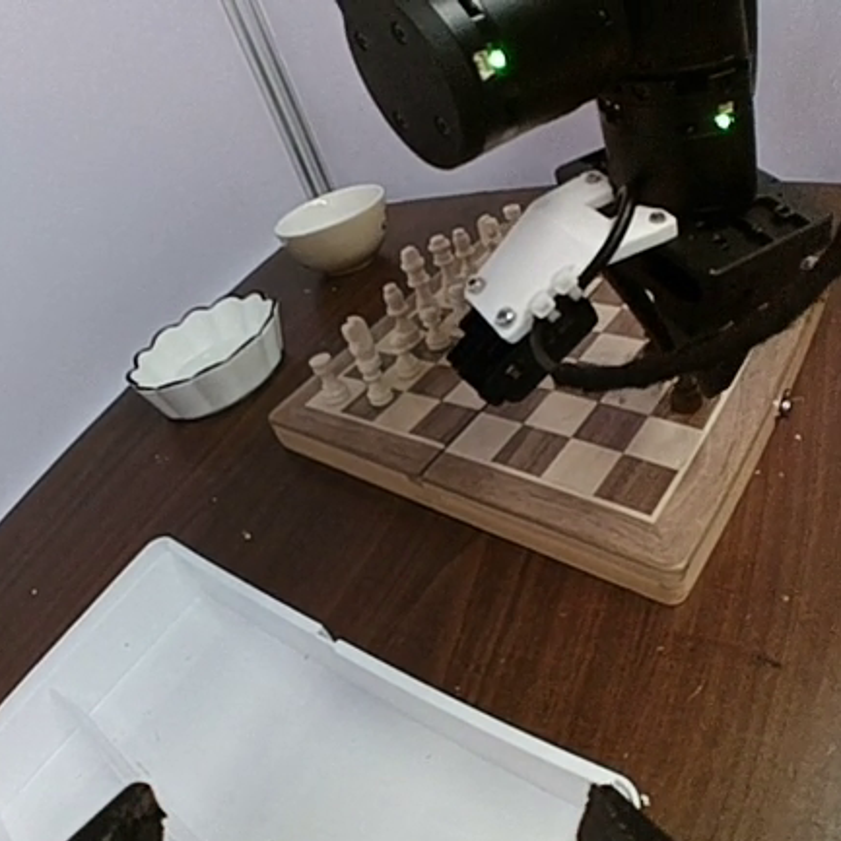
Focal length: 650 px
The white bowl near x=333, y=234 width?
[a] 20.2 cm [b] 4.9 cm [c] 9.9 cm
c

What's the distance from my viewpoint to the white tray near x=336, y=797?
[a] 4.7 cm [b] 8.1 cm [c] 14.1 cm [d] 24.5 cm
d

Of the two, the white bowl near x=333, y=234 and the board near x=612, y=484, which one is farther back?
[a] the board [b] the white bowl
b

